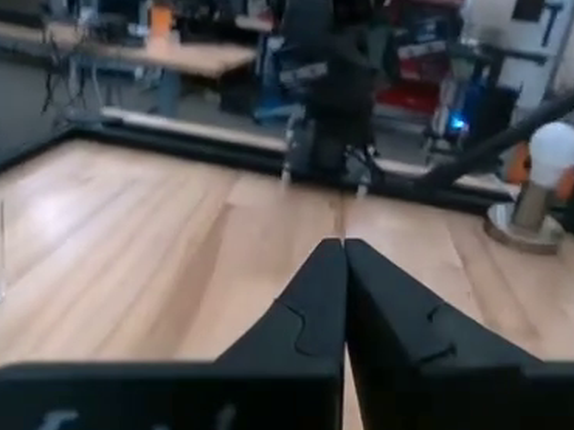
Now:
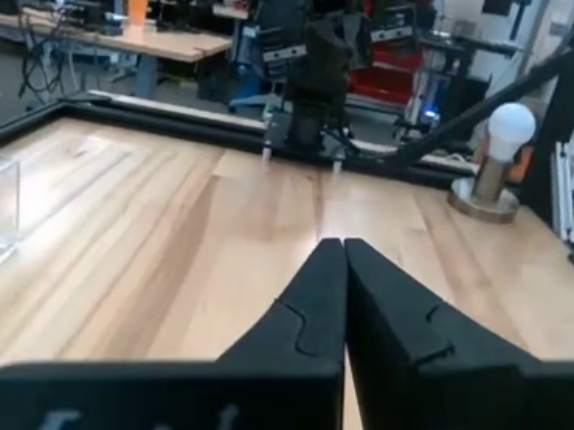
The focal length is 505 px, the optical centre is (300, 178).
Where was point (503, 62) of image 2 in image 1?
[534, 70]
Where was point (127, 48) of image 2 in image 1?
[149, 63]
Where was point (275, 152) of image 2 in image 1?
[295, 176]
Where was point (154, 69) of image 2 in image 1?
[177, 81]
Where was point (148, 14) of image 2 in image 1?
[172, 27]
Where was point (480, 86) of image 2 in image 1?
[510, 94]
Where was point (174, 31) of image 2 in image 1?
[198, 43]
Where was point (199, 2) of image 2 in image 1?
[222, 14]
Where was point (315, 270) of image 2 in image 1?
on the gripper
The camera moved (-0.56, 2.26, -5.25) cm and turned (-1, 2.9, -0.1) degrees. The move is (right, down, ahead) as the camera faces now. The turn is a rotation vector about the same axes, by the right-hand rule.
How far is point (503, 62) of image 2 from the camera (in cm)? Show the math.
Same point in image 1: (534, 70)
Lens distortion: small
Corrected for the turn = (534, 70) rotated by (1, -2.9, 0.1) degrees = (505, 64)
Shift in x = 505 - 503 = 2 px, too small to triangulate
Estimated depth ≈ 382.9 cm
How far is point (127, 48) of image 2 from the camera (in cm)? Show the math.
Same point in image 1: (149, 63)
Lens distortion: small
Corrected for the turn = (149, 63) rotated by (1, -2.9, 0.1) degrees = (120, 51)
Shift in x = 120 - 127 = -7 px, too small to triangulate
Estimated depth ≈ 186.4 cm
